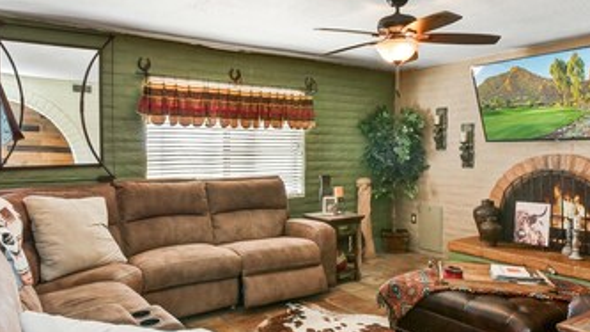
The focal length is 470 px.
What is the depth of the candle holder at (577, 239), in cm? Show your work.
Opposite edges: (578, 214), (574, 259)
Physical span ≈ 41.0 cm
Apparent span = √((578 − 574)² + (259 − 214)²) = 45 px
Depth = focal length × physical span / apparent span = 470 × 41.0 / 45 = 428.2 cm
